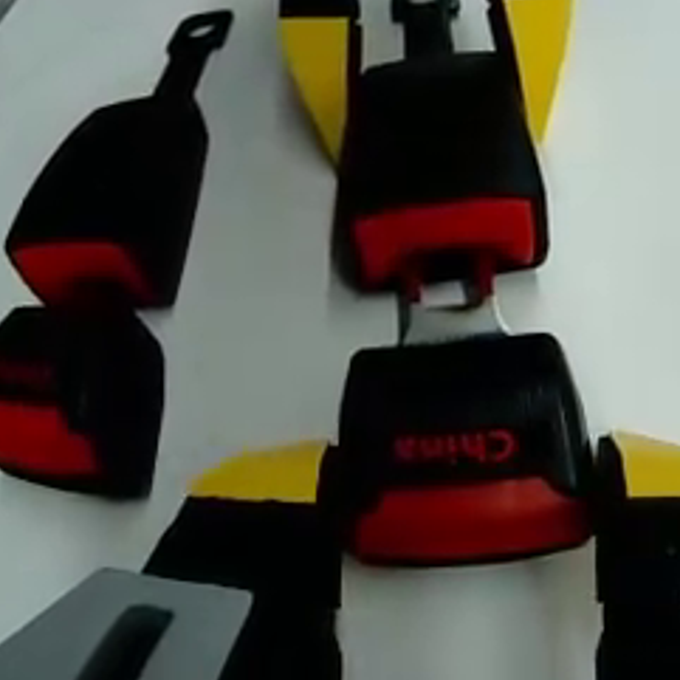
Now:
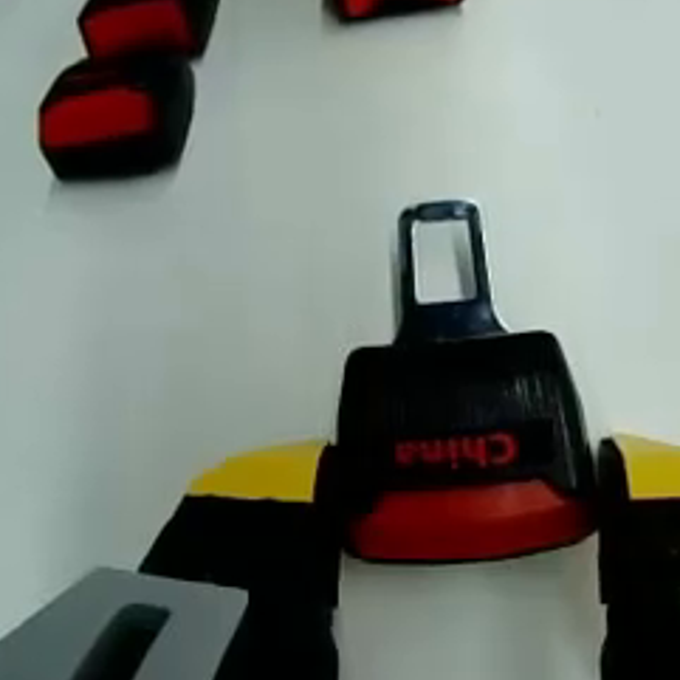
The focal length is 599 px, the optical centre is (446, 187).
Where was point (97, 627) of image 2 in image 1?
on the gripper
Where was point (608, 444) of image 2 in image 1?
on the gripper
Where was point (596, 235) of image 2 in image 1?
out of view
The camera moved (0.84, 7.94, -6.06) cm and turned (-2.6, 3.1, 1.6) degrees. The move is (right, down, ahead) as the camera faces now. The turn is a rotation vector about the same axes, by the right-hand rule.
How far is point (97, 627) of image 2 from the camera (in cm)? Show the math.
Match in image 1: it moves with the camera, so can't triangulate
Depth by eye ≈ 4.5 cm
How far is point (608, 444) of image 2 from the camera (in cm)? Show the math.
Match in image 1: it moves with the camera, so can't triangulate
Depth by eye ≈ 10.5 cm
